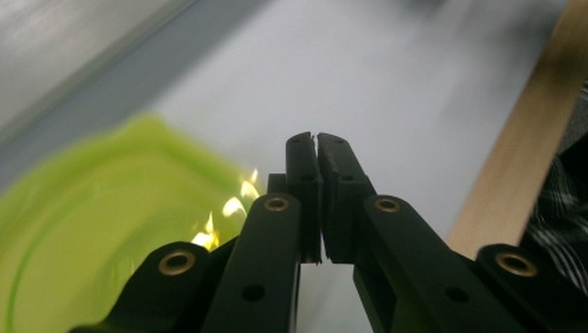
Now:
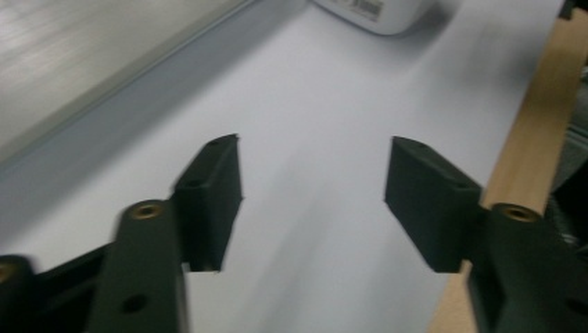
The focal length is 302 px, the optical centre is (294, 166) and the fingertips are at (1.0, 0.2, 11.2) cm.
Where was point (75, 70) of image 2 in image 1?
[84, 32]
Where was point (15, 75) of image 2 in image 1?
[24, 39]
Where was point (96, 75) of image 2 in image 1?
[105, 38]
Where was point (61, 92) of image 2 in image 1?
[72, 56]
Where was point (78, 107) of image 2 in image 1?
[90, 71]
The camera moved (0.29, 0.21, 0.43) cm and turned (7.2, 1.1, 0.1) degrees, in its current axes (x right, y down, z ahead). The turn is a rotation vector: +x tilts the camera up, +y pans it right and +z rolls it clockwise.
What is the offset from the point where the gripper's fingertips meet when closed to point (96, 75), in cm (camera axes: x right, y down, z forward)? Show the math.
Match in image 1: (105, 38)
Lens distortion: small
With the camera's turn undone = (105, 38) rotated by (-7.2, -1.1, -0.1) degrees = (105, 80)
Parallax in x = 105 - 96 = 9 px, too small to triangulate
Depth ~ 19.9 cm
Right of the camera ~ -13.2 cm
Down from the camera ~ -6.1 cm
From the fingertips = (right, down, depth) - fingertips = (-13.2, -6.1, 19.9) - (1.0, 0.2, 11.2) = (-14.2, -6.3, 8.7) cm
Between the fingers? no
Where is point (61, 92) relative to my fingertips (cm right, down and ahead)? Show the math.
Match in image 1: (72, 56)
Lens distortion: small
With the camera's turn undone = (72, 56) rotated by (-7.2, -1.1, -0.1) degrees = (71, 96)
Parallax in x = 71 - 61 = 10 px
Pixels from centre = 71 - 294 = -223 px
Depth = (focal length * move right - pixels from centre * move ahead) / parallax = (302 * 0.29 - (-223) * 0.43) / 10 = (87.58 - (-95.89)) / 10 = 183.47 / 10 = 18.3 cm
Right of the camera = (x - centre x) * depth / focal length = (61 - 294) * 18.3 / 302 = -14.1 cm
Down from the camera = (y - centre y) * depth / focal length = (92 - 166) * 18.3 / 302 = -4.5 cm
From the fingertips = (right, down, depth) - fingertips = (-14.1, -4.5, 18.3) - (1.0, 0.2, 11.2) = (-15.1, -4.7, 7.1) cm
Between the fingers? no
